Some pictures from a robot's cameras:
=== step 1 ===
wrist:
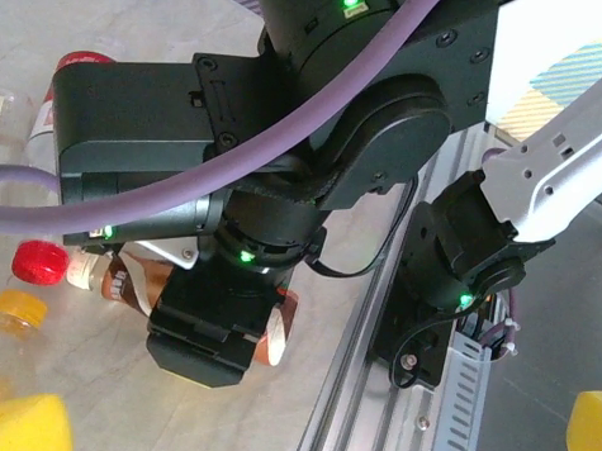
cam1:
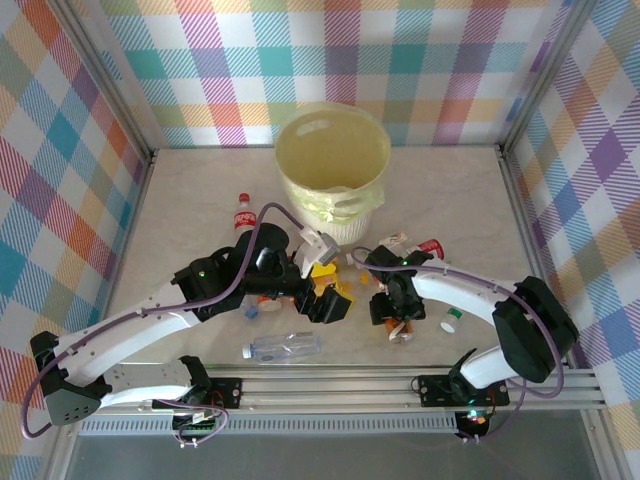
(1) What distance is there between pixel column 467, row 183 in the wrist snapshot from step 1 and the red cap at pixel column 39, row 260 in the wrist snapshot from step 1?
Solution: 12.1in
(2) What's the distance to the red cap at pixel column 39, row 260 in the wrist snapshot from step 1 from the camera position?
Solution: 12.9in
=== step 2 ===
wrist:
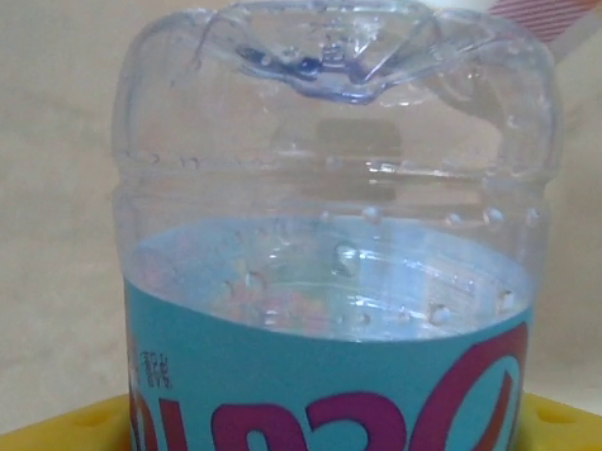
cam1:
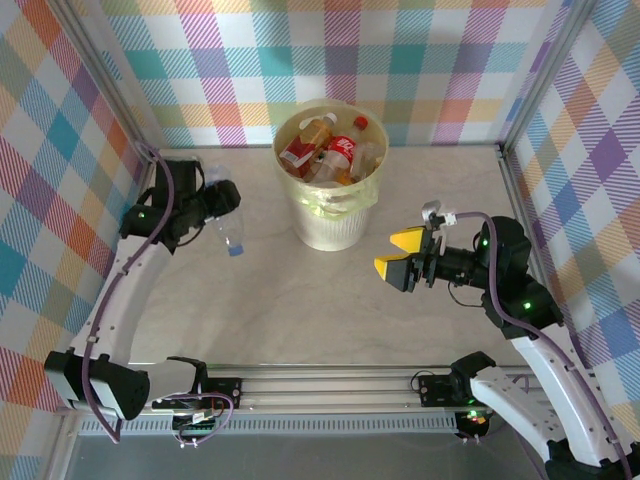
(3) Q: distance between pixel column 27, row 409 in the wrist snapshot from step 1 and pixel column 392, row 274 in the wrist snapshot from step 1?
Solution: 16.6in
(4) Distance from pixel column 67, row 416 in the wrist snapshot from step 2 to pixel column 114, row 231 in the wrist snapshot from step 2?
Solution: 11.1in
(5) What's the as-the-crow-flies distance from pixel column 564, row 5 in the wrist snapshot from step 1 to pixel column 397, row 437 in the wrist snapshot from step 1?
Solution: 13.5in
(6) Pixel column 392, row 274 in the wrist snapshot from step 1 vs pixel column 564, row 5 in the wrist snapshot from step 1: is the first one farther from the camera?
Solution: yes
